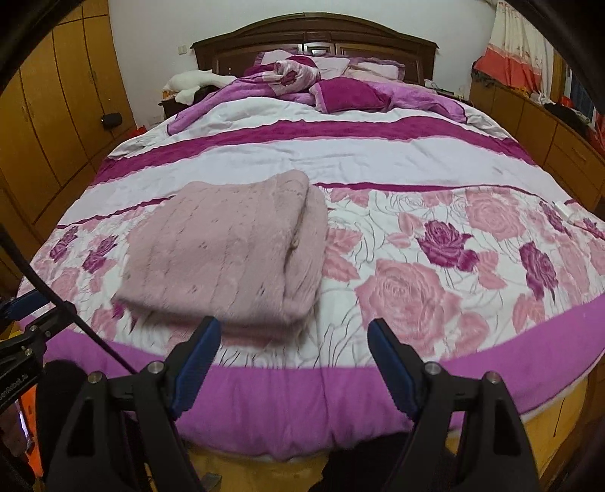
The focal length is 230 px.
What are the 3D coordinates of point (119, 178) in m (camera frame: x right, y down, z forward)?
(-0.524, -0.241, 0.528)

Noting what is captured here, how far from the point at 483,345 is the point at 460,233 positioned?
0.528ft

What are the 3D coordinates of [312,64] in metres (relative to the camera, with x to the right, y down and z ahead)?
(0.090, -0.879, 0.775)

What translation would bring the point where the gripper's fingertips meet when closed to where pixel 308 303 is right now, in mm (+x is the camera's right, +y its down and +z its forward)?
(12, -1, 52)

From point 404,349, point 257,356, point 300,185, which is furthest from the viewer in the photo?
point 300,185

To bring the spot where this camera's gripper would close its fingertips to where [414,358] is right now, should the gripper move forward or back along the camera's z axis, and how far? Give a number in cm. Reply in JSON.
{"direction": "back", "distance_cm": 5.3}

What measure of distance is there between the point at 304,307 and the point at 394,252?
0.146 metres

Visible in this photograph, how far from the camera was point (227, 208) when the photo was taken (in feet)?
0.884

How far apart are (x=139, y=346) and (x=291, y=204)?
23.6 cm

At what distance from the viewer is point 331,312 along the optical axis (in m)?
0.221

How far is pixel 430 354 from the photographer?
0.596 feet

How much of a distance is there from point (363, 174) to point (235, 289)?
301 mm

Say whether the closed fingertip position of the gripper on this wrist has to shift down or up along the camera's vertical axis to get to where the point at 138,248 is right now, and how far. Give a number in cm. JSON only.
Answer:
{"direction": "up", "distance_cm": 4.8}

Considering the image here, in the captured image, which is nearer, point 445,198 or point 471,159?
point 445,198

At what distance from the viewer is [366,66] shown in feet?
3.790

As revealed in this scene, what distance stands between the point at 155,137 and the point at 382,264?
91.2 cm

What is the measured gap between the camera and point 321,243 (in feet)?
0.749

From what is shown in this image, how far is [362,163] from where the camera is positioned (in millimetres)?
395

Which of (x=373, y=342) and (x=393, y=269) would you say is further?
(x=393, y=269)

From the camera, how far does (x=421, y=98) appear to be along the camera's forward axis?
556mm

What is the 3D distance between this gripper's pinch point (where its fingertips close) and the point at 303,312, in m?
0.048

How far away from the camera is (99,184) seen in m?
0.540

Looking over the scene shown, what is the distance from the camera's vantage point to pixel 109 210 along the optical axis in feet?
1.328

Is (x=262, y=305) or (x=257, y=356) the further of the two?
(x=257, y=356)

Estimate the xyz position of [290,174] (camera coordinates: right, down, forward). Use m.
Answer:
(-0.003, -0.108, 0.284)

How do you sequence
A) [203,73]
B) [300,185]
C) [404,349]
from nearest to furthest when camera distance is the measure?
[404,349] < [300,185] < [203,73]

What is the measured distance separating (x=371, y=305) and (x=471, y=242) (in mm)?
184
